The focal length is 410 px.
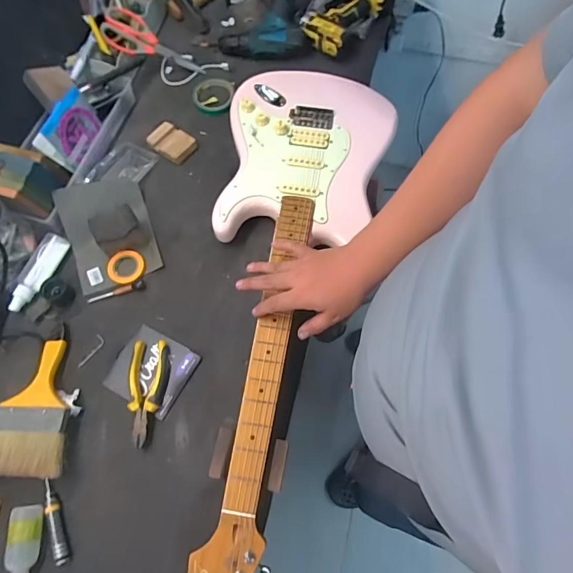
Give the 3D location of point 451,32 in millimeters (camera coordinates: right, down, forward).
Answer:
(476, -733, 1185)

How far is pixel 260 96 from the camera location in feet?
2.61

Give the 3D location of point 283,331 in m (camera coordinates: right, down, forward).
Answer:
(-0.004, 0.066, 0.586)

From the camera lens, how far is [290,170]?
711mm

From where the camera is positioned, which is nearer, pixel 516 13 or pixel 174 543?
pixel 174 543

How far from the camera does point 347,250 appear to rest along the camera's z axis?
0.53 meters

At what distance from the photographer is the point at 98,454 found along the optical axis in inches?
22.80

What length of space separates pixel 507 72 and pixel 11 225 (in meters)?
0.72

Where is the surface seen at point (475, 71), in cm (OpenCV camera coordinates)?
(58.9, -67.0, 127.2)

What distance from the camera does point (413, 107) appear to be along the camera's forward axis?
1.37 meters

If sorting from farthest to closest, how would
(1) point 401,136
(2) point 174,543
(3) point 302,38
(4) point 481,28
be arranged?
(1) point 401,136
(4) point 481,28
(3) point 302,38
(2) point 174,543

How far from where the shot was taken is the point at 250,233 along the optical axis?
2.353ft

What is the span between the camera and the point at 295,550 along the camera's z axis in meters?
1.17

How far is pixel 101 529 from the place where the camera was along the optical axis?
21.29 inches

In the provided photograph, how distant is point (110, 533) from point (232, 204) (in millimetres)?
511

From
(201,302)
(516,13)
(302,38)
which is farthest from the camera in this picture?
(516,13)

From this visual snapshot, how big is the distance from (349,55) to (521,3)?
1.656ft

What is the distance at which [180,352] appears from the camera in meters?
0.64

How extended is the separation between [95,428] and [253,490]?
0.859 ft

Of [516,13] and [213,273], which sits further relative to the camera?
[516,13]

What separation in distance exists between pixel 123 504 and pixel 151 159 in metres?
0.59

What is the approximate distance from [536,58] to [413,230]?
18.7 cm
